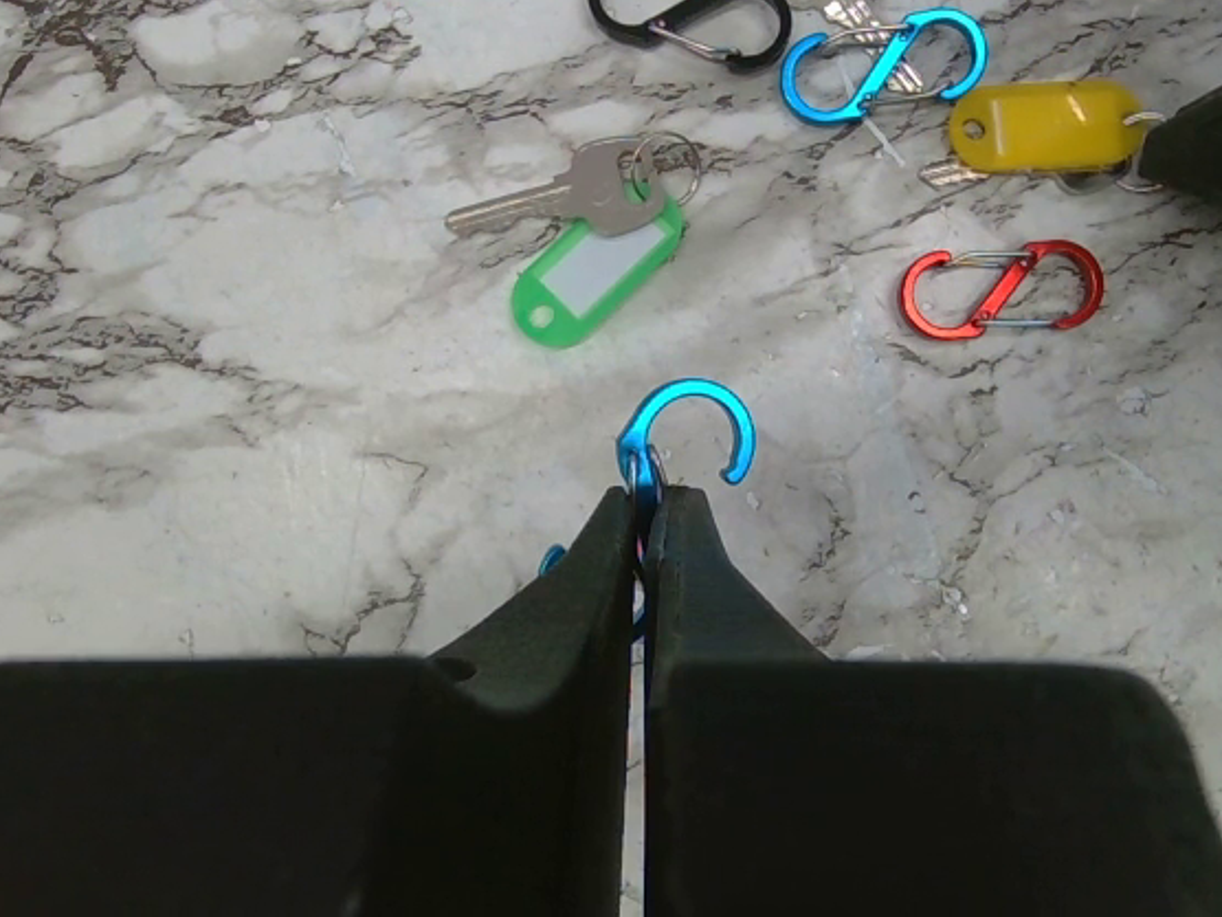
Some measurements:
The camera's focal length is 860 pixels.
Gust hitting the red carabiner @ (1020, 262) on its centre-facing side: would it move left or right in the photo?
Right.
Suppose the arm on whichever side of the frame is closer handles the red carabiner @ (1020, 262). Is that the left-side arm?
No.
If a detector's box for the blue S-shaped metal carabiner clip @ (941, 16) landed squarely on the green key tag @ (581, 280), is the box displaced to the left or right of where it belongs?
Left.
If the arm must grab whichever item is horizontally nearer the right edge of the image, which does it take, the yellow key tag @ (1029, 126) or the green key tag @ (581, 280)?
The yellow key tag.
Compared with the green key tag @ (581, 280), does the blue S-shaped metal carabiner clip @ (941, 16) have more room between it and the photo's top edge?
No.
